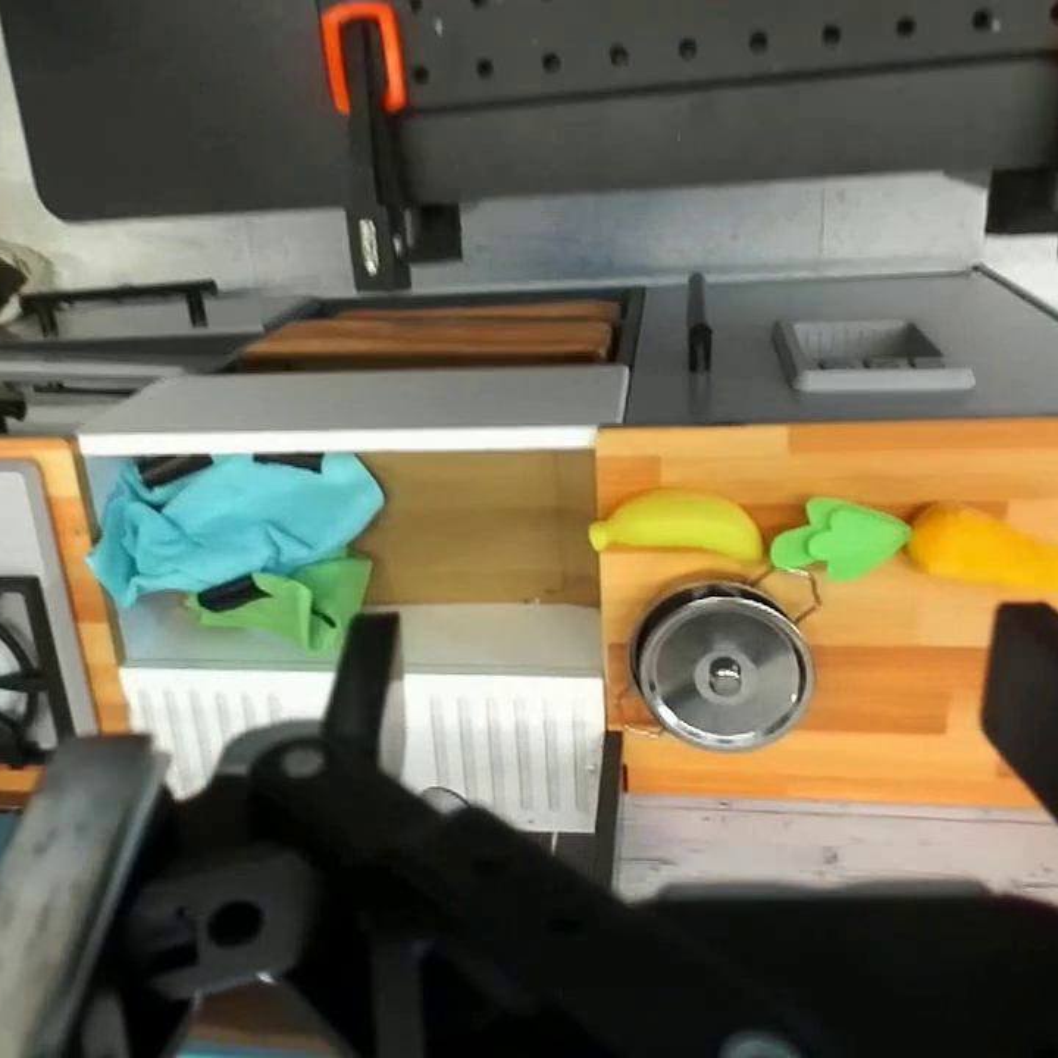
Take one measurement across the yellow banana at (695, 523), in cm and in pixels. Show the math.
Real size ~ 8.5 cm
Edge pixels: (608, 517), (759, 529)
Size in pixels = sqrt((759 - 608)**2 + (529 - 517)**2) = 151 px
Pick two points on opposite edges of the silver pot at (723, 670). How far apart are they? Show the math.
Real size ~ 10.5 cm
Edge pixels: (631, 661), (811, 661)
Size in pixels = 811 - 631 = 180 px
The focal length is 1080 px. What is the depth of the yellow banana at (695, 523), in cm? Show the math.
Depth = focal length * real size / size in pixels = 1080 * 8.5 / 151 = 60.8 cm
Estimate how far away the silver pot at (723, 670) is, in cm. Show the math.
Depth = focal length * real size / size in pixels = 1080 * 10.5 / 180 = 63.0 cm
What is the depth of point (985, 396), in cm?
62.7
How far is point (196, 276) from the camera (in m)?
1.243
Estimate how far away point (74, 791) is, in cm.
10.6
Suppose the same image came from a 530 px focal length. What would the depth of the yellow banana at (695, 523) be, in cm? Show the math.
Depth = focal length * real size / size in pixels = 530 * 8.5 / 151 = 29.8 cm
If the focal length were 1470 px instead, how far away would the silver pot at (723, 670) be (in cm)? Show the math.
Depth = focal length * real size / size in pixels = 1470 * 10.5 / 180 = 85.8 cm
